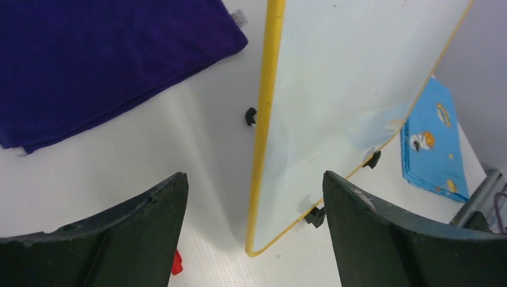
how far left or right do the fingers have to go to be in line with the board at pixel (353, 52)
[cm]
6.7 cm right.
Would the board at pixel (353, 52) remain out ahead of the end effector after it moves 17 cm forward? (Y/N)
N.
